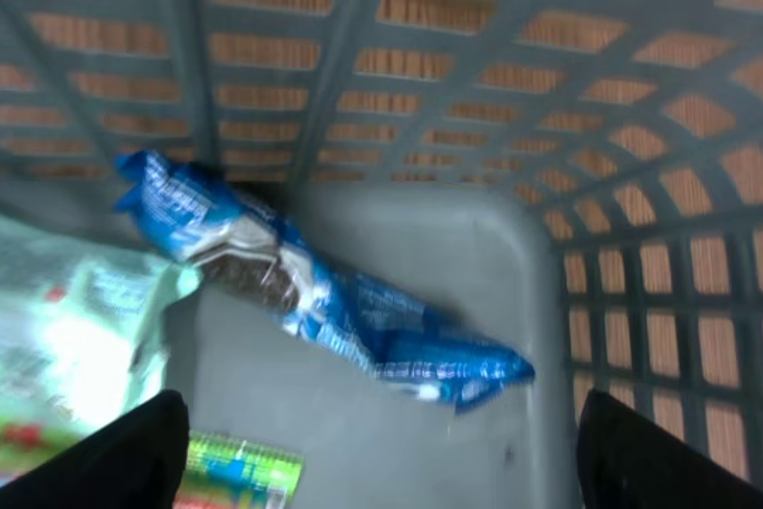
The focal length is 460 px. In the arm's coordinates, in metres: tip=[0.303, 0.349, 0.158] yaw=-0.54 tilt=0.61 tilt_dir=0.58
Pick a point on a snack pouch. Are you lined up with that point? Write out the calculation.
Snack pouch: at (202, 221)
Where the gripper would land if lowered straight down: (292, 346)
Offset right in the picture ≈ -0.041 m
Offset up in the picture ≈ 0.052 m
Picture right, in the arm's axes = (cos(yaw), sin(yaw)) = (cos(-0.54), sin(-0.54)) = (0.858, -0.514)
Picture up, in the arm's axes = (-sin(yaw), cos(yaw)) = (0.514, 0.858)
Move = offset right * picture right + offset up * picture up = -0.041 * (0.858, -0.514) + 0.052 * (0.514, 0.858) = (-0.008, 0.066) m
New position = tip + move = (0.303, 0.349) + (-0.008, 0.066) = (0.295, 0.415) m
Distance to move = sqrt((-0.008)^2 + 0.066^2) = 0.066 m
Lined up (within 0.02 m)? 0.066 >= 0.02, so no
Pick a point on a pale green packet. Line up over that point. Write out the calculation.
Pale green packet: at (45, 301)
Where the gripper would land if lowered straight down: (292, 346)
Offset right in the picture ≈ -0.095 m
Offset up in the picture ≈ 0.021 m
Picture right, in the arm's axes = (cos(yaw), sin(yaw)) = (cos(-0.54), sin(-0.54)) = (0.858, -0.514)
Picture up, in the arm's axes = (-sin(yaw), cos(yaw)) = (0.514, 0.858)
Move = offset right * picture right + offset up * picture up = -0.095 * (0.858, -0.514) + 0.021 * (0.514, 0.858) = (-0.071, 0.067) m
New position = tip + move = (0.303, 0.349) + (-0.071, 0.067) = (0.232, 0.416) m
Distance to move = sqrt((-0.071)^2 + 0.067^2) = 0.098 m
Lined up before the move (within 0.02 m)? 0.098 >= 0.02, so no
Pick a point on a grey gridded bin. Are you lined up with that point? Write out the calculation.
Grey gridded bin: at (448, 119)
Where the gripper would land if lowered straight down: (292, 346)
Offset right in the picture ≈ 0.041 m
Offset up in the picture ≈ 0.086 m
Picture right, in the arm's axes = (cos(yaw), sin(yaw)) = (cos(-0.54), sin(-0.54)) = (0.858, -0.514)
Picture up, in the arm's axes = (-sin(yaw), cos(yaw)) = (0.514, 0.858)
Move = offset right * picture right + offset up * picture up = 0.041 * (0.858, -0.514) + 0.086 * (0.514, 0.858) = (0.079, 0.053) m
New position = tip + move = (0.303, 0.349) + (0.079, 0.053) = (0.382, 0.402) m
Distance to move = sqrt(0.079^2 + 0.053^2) = 0.095 m
Lined up (within 0.02 m)? 0.095 >= 0.02, so no
